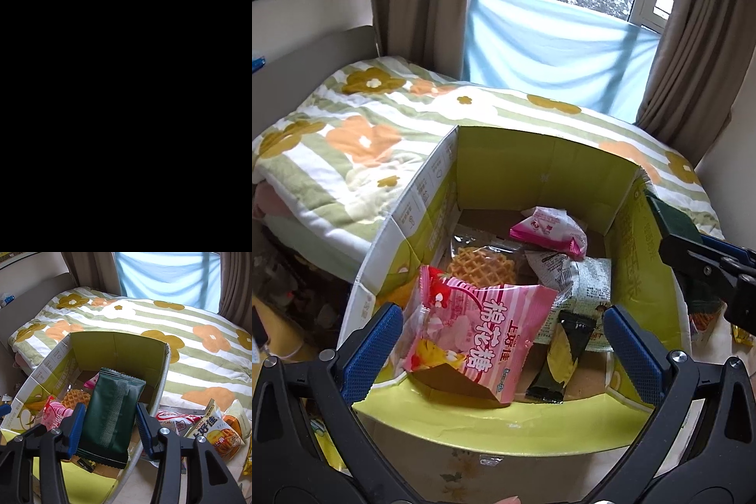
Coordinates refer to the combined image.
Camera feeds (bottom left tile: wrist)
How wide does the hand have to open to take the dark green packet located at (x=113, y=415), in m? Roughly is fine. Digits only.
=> 0.04
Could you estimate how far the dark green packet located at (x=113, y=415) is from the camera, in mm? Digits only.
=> 100
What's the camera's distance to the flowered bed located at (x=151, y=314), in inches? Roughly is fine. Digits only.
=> 31
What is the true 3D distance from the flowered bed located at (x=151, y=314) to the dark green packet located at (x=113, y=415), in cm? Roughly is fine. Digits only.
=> 87
